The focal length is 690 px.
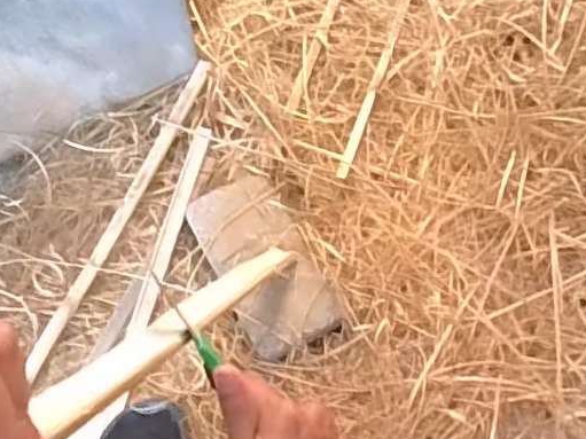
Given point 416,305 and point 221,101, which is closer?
point 416,305

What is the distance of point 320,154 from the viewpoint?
879mm

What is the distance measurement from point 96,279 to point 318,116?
0.348 m

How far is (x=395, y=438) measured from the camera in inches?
26.81

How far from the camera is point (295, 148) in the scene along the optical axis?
0.883 metres

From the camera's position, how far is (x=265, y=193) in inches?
32.95

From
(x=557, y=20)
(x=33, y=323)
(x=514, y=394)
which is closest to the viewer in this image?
(x=514, y=394)

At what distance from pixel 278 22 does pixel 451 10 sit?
0.247m

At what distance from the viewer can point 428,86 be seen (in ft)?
3.057

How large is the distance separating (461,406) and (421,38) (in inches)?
20.32

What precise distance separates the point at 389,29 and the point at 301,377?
1.675ft

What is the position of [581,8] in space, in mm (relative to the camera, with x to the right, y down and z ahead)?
(390, -285, 916)

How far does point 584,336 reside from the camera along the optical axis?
77.4 centimetres

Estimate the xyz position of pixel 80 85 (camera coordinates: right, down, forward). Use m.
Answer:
(-0.265, -0.168, 0.855)

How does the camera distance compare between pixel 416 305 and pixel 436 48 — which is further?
pixel 436 48

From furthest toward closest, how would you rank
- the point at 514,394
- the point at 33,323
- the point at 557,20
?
the point at 557,20, the point at 33,323, the point at 514,394

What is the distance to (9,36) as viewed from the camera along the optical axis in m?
0.742

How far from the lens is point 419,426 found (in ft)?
2.231

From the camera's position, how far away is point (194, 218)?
2.770ft

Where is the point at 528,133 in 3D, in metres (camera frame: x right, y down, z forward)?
(0.301, -0.111, 0.878)

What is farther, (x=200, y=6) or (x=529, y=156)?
(x=200, y=6)

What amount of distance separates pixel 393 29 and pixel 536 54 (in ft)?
0.648

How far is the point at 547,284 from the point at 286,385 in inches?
12.63
